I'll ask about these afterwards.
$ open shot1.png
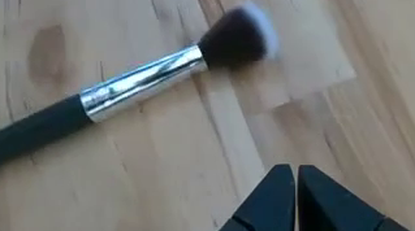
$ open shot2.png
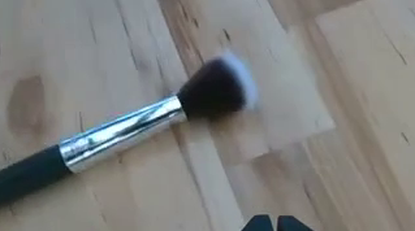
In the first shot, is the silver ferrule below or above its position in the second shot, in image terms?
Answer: above
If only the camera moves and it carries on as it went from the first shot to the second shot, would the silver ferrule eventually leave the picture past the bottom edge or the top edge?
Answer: the bottom edge
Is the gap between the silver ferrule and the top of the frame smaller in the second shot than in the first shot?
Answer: no
